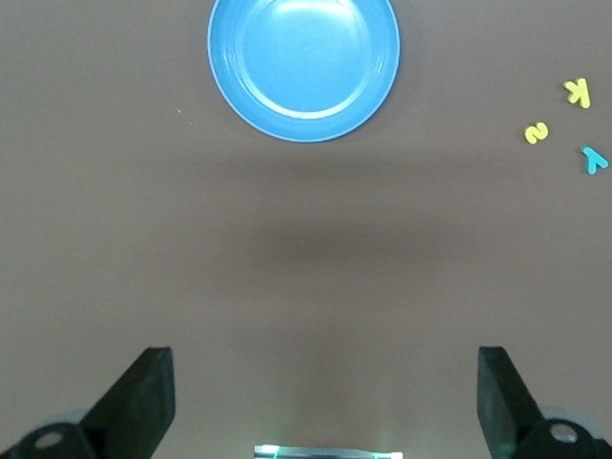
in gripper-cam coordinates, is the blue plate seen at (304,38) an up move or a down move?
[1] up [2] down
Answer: 1
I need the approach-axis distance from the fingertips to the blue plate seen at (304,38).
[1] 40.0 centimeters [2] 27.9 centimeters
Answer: 1
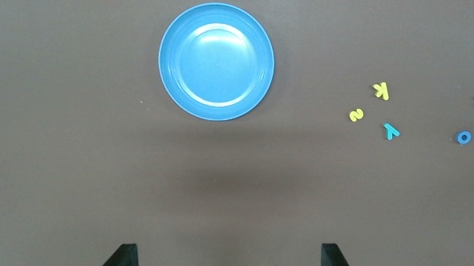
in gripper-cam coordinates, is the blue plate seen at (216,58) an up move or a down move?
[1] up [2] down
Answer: 1
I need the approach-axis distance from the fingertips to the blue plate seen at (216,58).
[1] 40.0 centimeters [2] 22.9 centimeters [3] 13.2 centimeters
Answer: 1
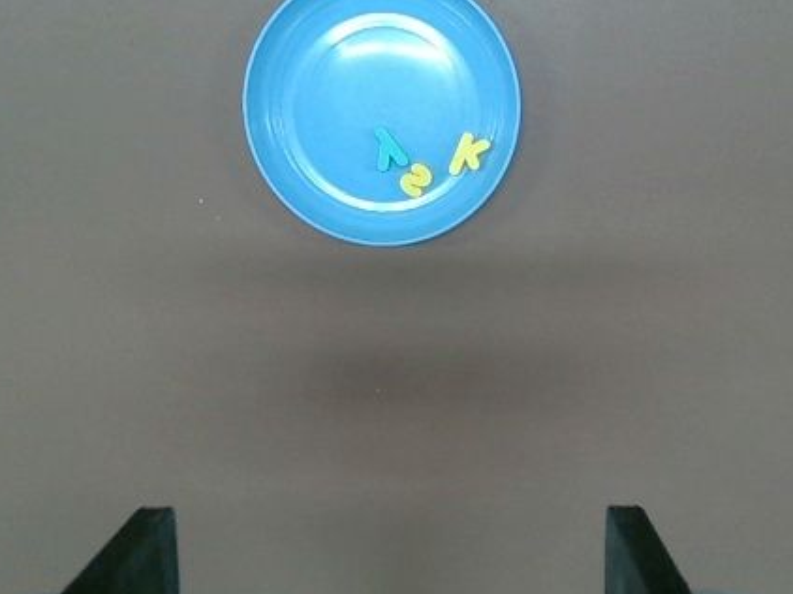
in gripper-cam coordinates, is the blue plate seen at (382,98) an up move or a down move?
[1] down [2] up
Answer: 2
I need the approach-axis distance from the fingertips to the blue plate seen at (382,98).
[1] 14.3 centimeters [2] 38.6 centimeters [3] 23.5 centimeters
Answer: 2
